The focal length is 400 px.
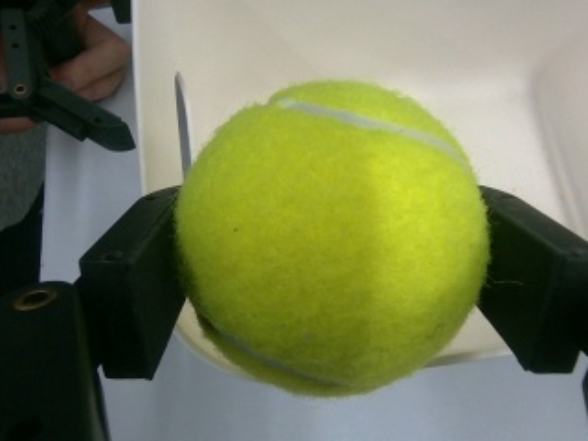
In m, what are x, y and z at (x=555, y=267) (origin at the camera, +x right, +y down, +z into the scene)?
(0.047, 0.008, 0.071)

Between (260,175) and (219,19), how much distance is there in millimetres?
164

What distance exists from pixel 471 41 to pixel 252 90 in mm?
148

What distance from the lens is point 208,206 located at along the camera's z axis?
7.6cm

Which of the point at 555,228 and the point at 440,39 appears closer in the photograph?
the point at 555,228

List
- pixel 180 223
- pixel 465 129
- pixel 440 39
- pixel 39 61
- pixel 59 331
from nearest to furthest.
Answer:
pixel 59 331
pixel 180 223
pixel 39 61
pixel 440 39
pixel 465 129

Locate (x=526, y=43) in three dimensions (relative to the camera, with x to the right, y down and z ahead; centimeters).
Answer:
(15.5, -11.8, 26.3)

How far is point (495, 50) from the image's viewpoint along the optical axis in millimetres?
268

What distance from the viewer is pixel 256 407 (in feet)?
0.777

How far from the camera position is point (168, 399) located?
239mm

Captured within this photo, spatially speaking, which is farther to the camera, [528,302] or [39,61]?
[39,61]

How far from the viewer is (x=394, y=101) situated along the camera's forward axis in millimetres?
81

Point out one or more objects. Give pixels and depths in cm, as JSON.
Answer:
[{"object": "yellow-green tennis ball", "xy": [331, 234], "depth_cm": 6.8}, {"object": "white plastic bin", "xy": [587, 111], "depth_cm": 25.2}]

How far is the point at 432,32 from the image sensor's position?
253mm

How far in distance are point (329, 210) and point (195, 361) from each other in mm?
208

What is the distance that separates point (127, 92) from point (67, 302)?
269mm

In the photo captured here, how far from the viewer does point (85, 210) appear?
0.276 metres

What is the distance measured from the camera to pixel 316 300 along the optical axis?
6.9 cm
